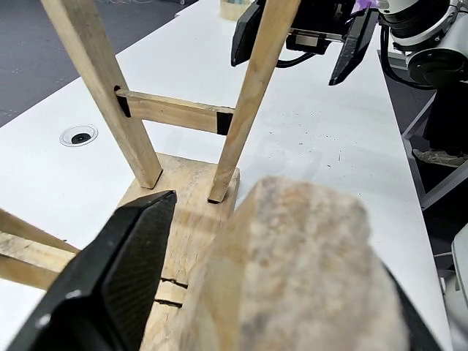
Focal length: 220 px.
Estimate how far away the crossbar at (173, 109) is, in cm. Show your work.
True size ≈ 2.4 cm
Edges: (171, 125), (175, 99)
Apparent size = √((175 - 171)² + (125 - 99)²) = 26 px
Distance = focal length · true size / apparent size = 220 · 2.4 / 26 = 20.3 cm
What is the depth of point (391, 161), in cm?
40.5
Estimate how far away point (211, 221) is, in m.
0.280
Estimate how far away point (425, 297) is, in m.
0.258
